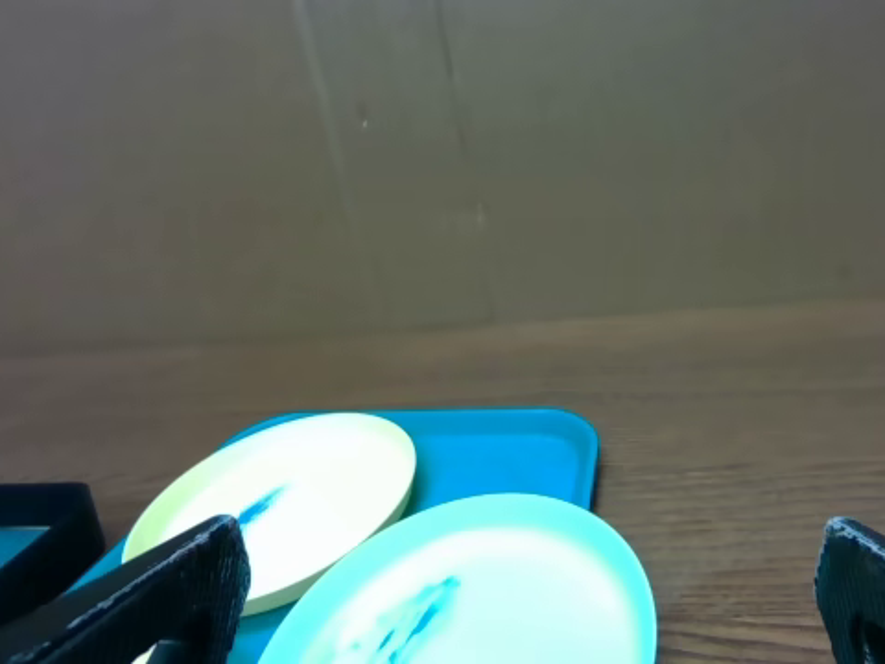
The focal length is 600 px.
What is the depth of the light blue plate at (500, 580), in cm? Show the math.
Actual size ≈ 16.8 cm
Edge pixels: (319, 579), (646, 579)
Size in pixels = 646 - 319 = 327 px
Depth = focal length × actual size / size in pixels = 600 × 16.8 / 327 = 30.8 cm
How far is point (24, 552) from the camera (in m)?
0.348
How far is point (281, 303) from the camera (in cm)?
70.1
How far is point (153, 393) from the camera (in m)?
0.626
